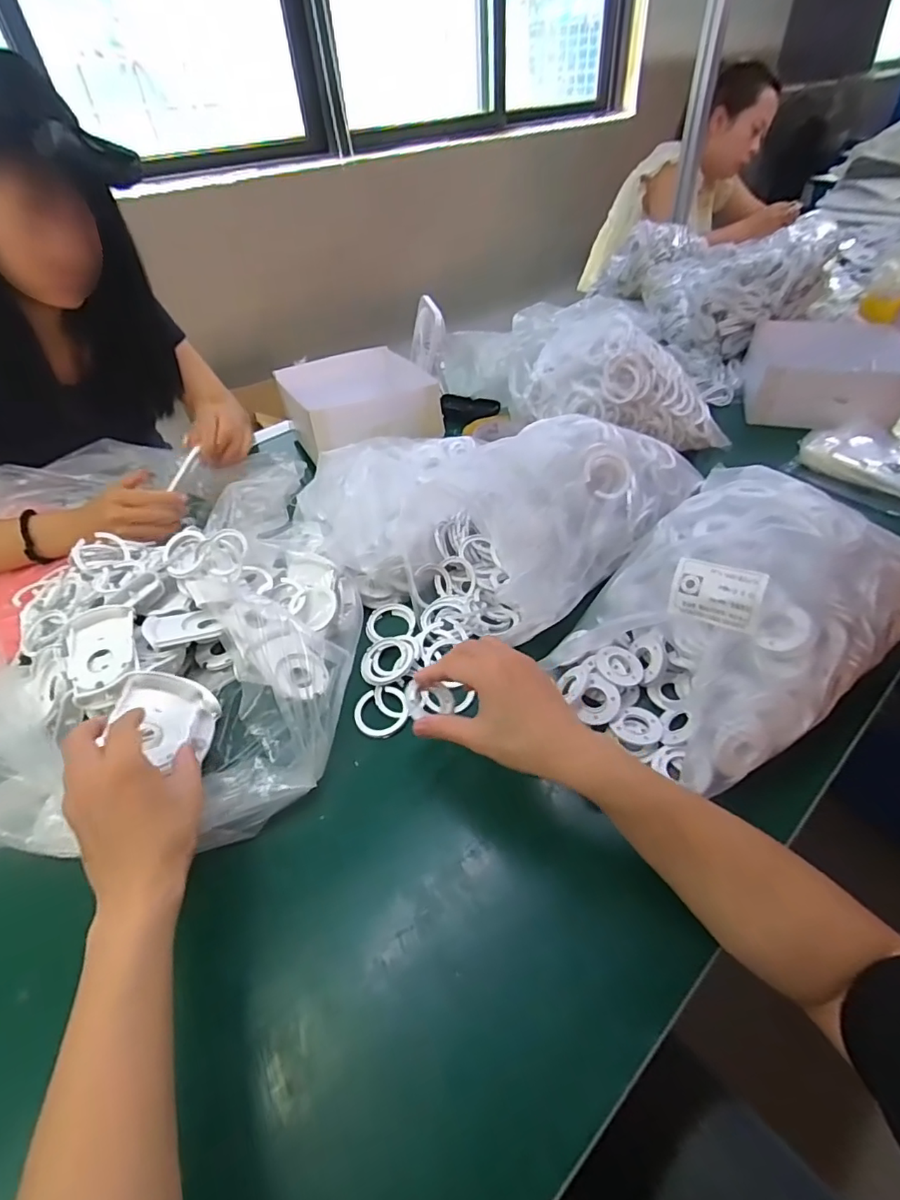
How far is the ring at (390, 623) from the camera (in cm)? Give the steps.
Edges: (365, 624), (416, 624)
True size ≈ 5.6 cm
Size in the image = 416 - 365 = 51 px
Focal length ≈ 530 px
Depth = focal length · true size / size in the image = 530 · 5.6 / 51 = 58.2 cm
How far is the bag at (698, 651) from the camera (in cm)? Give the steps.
Edges: (857, 511), (623, 747)
True size ≈ 30.4 cm
Size in the image = √((857 - 623)² + (747 - 511)²) = 332 px
Depth = focal length · true size / size in the image = 530 · 30.4 / 332 = 48.5 cm
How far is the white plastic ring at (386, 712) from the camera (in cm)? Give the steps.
Edges: (353, 713), (409, 713)
True size ≈ 5.3 cm
Size in the image = 409 - 353 = 56 px
Depth = focal length · true size / size in the image = 530 · 5.3 / 56 = 50.2 cm
